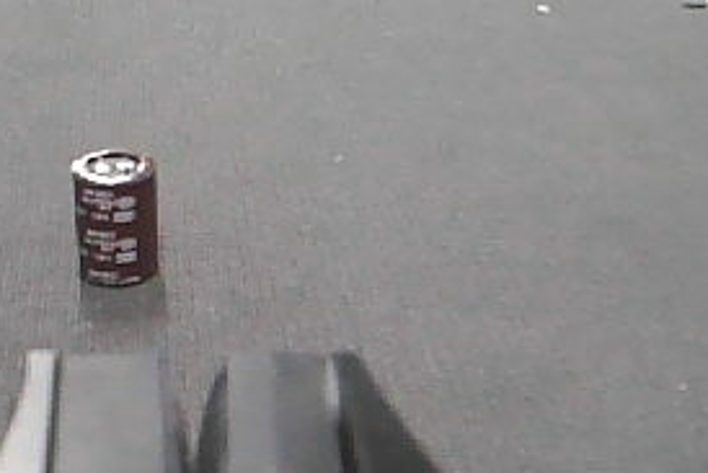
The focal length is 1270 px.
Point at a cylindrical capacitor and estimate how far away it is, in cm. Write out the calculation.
Pixel: (117, 208)
Edge pixels: (114, 151), (114, 285)
Size in pixels = 285 - 151 = 134 px
Physical size ≈ 4.9 cm
Depth = focal length * physical size / size in pixels = 1270 * 4.9 / 134 = 46.4 cm
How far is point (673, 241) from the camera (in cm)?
47.9
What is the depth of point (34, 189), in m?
0.51
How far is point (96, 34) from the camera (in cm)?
68.3
